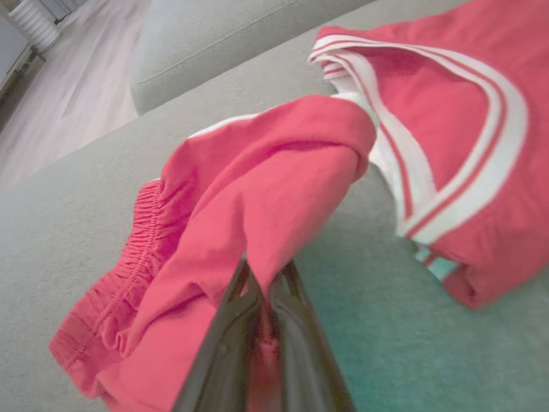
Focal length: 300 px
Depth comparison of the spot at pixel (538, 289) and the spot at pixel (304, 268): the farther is the spot at pixel (304, 268).
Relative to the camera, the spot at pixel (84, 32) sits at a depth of 2437 millimeters.
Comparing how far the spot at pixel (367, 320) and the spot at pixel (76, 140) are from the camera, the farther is the spot at pixel (76, 140).
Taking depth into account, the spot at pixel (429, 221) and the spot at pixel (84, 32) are 3126 millimeters apart.
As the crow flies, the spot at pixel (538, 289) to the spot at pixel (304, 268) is 107 millimeters.
